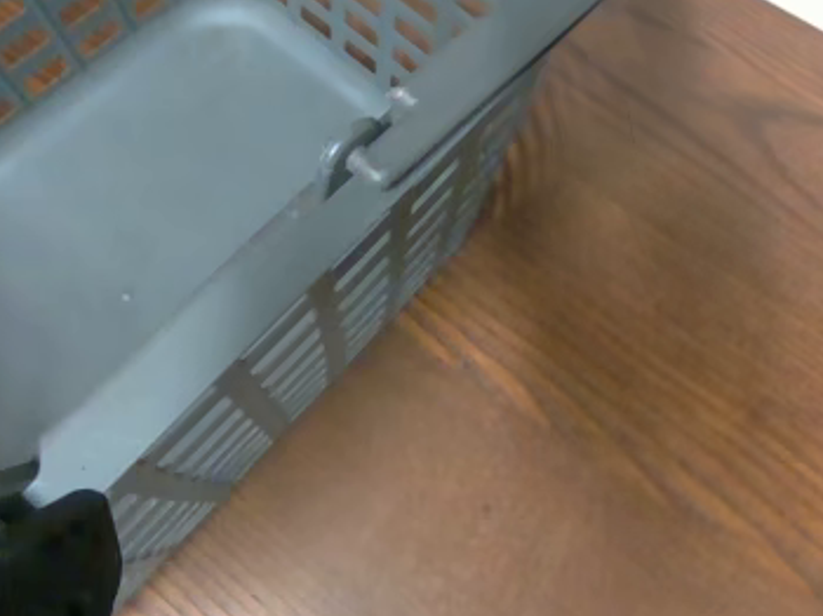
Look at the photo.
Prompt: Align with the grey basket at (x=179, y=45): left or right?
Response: left

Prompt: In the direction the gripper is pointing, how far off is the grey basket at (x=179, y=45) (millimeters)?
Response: 402 millimeters

